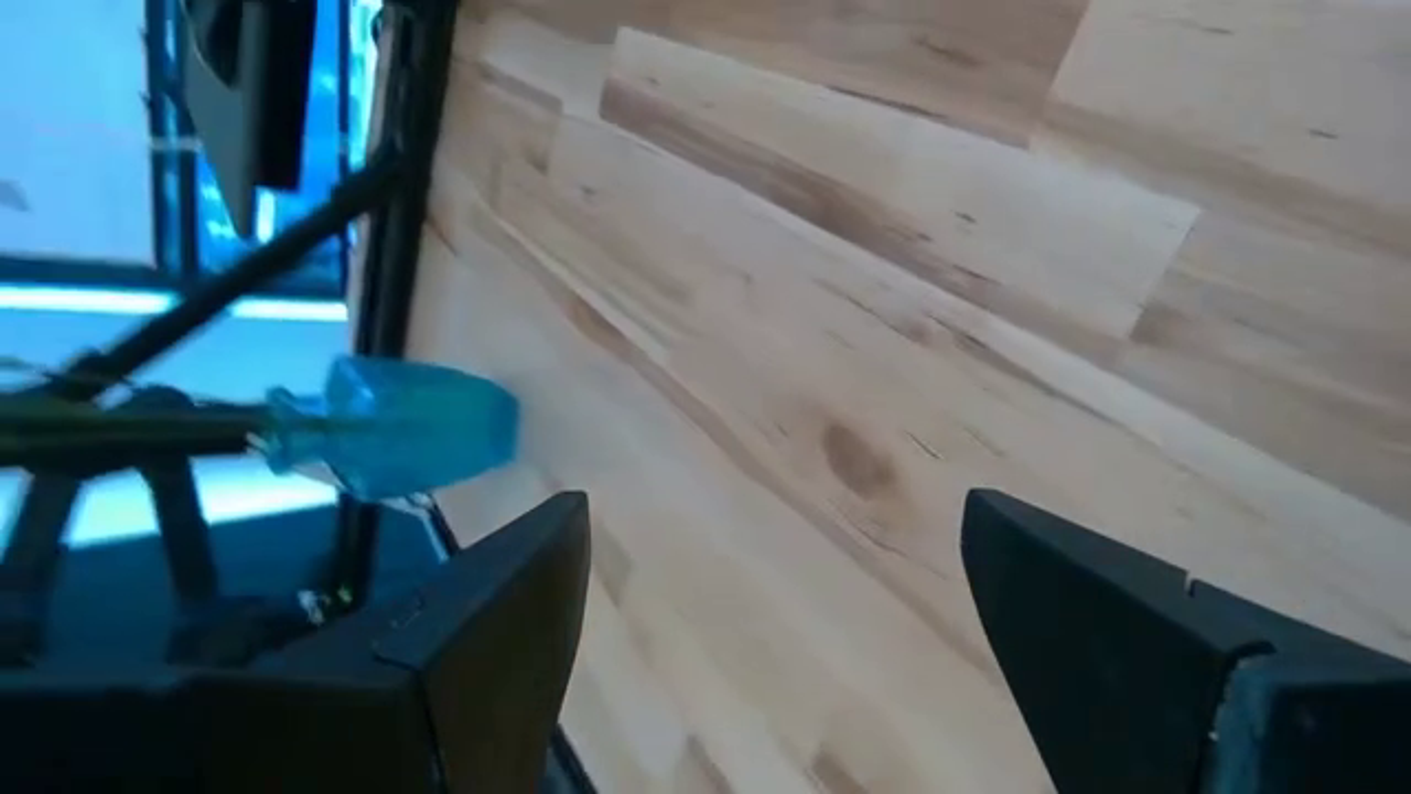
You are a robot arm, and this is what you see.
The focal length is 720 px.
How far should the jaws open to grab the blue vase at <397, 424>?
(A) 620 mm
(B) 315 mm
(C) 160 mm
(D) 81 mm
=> D
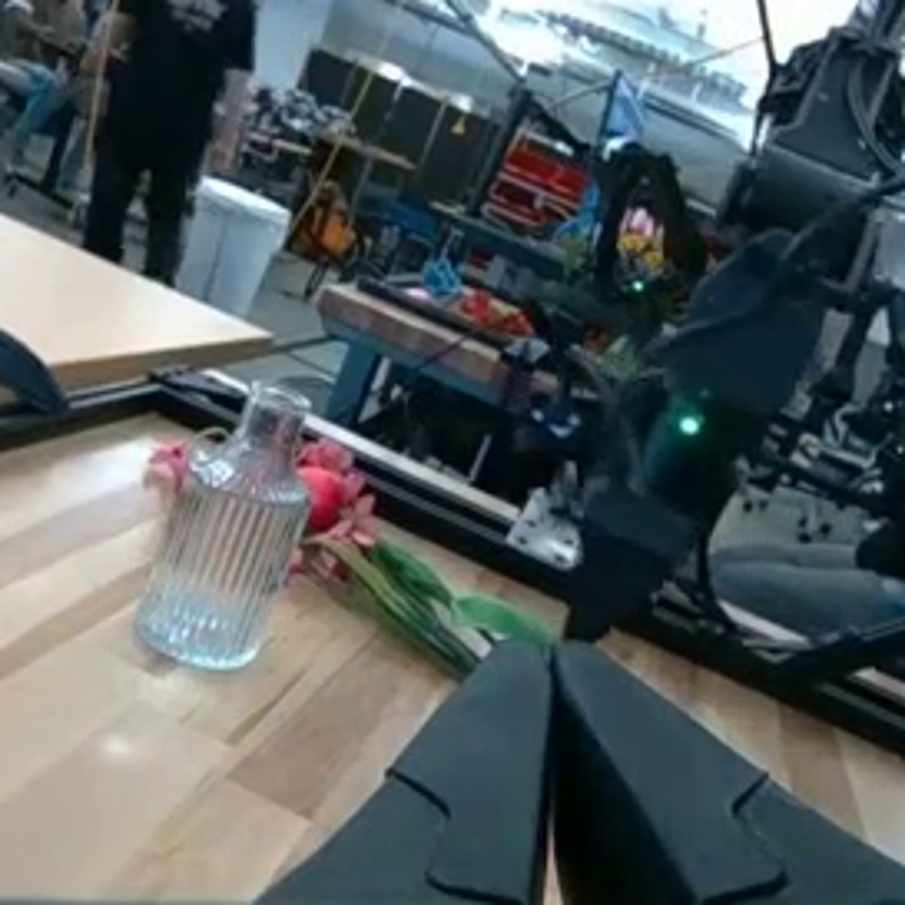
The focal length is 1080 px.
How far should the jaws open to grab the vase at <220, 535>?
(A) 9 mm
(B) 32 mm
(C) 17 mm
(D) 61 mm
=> D
